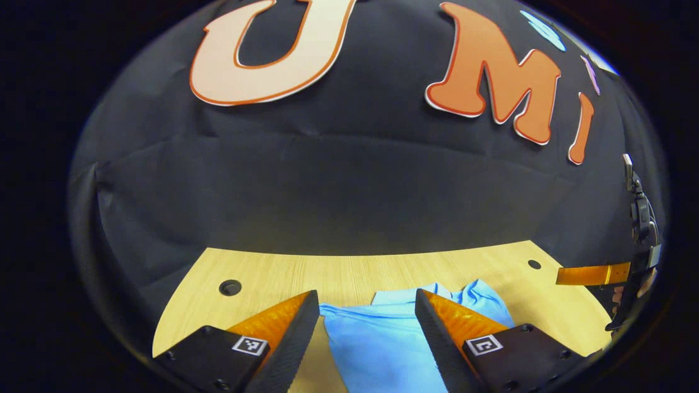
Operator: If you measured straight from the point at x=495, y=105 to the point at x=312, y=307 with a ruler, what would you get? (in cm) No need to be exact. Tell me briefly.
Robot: The estimated distance from the point at x=312, y=307 to the point at x=495, y=105 is 42 centimetres.
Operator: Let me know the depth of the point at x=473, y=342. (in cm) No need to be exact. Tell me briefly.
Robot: The point at x=473, y=342 has a depth from the camera of 5 centimetres.
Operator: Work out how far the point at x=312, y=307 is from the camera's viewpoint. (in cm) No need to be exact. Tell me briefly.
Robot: The estimated depth of the point at x=312, y=307 from the camera is 13 centimetres.
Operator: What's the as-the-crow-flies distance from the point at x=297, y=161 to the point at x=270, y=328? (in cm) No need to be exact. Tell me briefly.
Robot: A string stretched from the point at x=297, y=161 to the point at x=270, y=328 would measure 28 centimetres.
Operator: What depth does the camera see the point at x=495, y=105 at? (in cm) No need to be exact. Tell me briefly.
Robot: Measured from the camera, the point at x=495, y=105 is 25 centimetres away.
